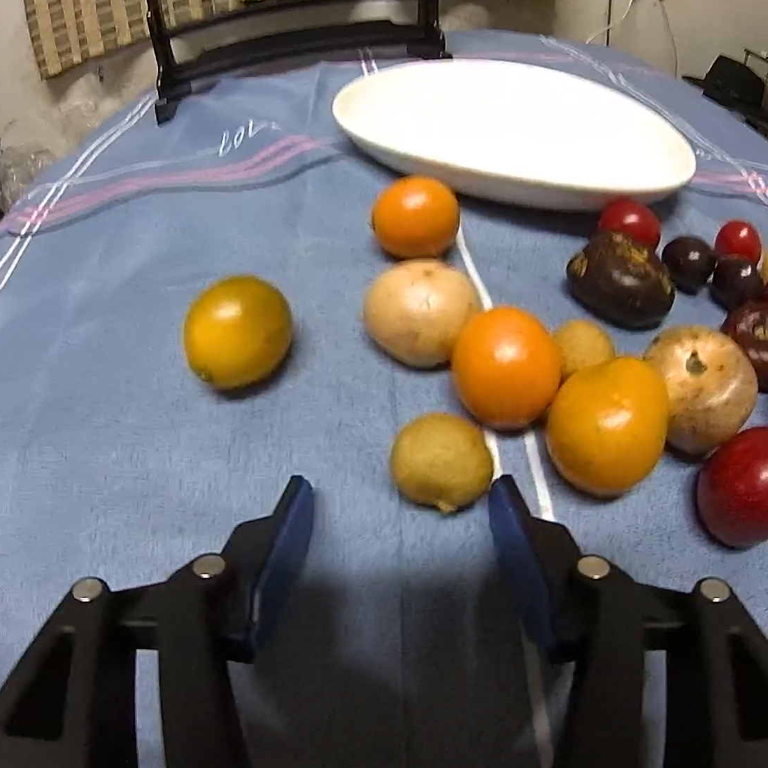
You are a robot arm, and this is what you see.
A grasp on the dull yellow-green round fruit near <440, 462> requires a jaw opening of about 1 inch.
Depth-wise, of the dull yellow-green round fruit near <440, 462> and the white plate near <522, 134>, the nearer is the dull yellow-green round fruit.
